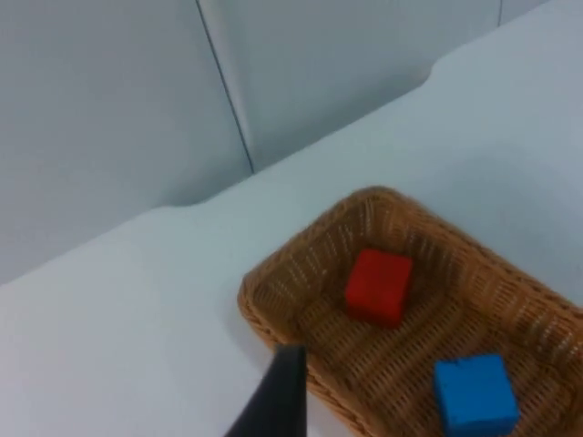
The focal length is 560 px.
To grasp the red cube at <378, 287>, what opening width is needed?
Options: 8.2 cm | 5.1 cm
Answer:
5.1 cm
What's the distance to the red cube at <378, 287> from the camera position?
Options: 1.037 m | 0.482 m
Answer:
0.482 m
